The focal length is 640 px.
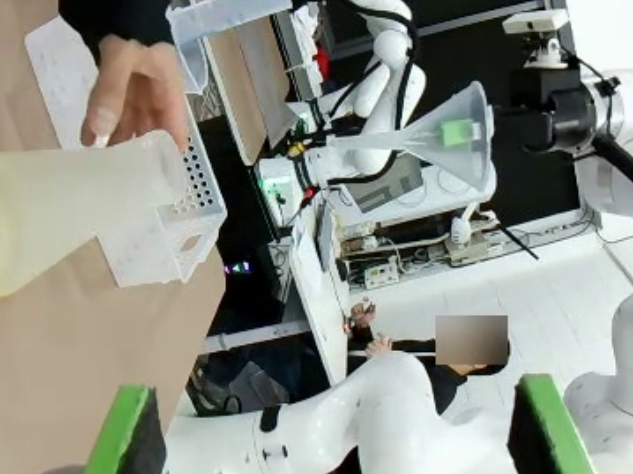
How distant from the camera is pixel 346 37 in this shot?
13.875 ft

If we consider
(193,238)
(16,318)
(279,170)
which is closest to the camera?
(16,318)

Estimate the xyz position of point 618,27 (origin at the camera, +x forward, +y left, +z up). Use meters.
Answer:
(3.977, -2.117, 1.471)

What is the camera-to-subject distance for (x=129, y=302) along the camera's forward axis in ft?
2.081

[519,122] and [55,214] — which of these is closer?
[55,214]

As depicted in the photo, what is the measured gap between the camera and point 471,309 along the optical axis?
14.469ft

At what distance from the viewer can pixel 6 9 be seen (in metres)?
0.509

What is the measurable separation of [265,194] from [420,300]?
3044mm

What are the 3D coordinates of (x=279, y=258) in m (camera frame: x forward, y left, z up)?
(2.848, 0.166, -0.095)

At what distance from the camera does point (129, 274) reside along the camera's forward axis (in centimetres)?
61.0

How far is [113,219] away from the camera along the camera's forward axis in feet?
1.262

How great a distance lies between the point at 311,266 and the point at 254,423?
1.290 m

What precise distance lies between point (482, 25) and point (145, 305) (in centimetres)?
409.9

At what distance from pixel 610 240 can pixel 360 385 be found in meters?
4.385

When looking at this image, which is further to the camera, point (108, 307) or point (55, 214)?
point (108, 307)

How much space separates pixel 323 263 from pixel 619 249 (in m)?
3.093

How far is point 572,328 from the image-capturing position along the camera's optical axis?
3869mm

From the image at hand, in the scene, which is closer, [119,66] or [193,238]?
[119,66]

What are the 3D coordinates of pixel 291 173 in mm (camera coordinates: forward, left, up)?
(1930, 75, 192)

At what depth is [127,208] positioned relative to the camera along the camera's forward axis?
0.380 meters

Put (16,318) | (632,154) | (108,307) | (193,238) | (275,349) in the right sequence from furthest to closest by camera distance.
1. (275,349)
2. (193,238)
3. (632,154)
4. (108,307)
5. (16,318)

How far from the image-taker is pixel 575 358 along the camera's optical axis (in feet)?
11.835

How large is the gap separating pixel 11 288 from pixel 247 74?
1.706 metres
